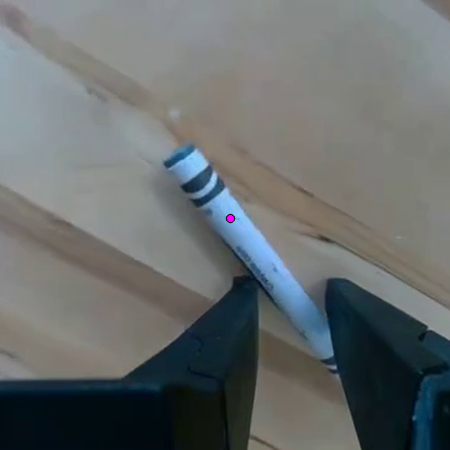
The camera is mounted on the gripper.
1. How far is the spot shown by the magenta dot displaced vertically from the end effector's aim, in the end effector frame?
Moving 2.2 centimetres up aligns it.
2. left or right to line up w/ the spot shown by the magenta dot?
The answer is left.
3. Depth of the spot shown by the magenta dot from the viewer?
It's about 9.9 centimetres away.
